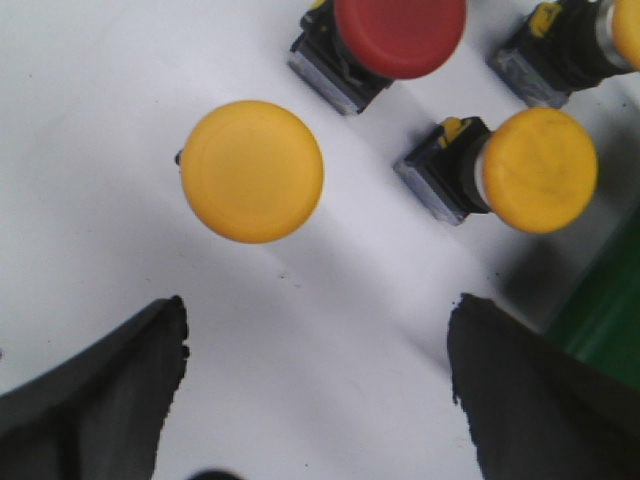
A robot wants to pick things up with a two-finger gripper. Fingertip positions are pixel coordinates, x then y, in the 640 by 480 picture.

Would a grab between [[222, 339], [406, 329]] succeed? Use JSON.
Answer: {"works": false, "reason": "misses"}

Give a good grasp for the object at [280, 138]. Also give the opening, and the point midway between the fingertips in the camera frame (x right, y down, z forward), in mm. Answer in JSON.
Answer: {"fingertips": [[215, 80], [274, 264]], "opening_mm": 62, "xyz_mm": [-24, -14, 159]}

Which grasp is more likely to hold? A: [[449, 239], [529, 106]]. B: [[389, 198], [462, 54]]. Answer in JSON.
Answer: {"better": "A", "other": "slips"}

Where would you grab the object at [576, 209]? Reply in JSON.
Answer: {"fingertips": [[486, 87], [490, 255]]}

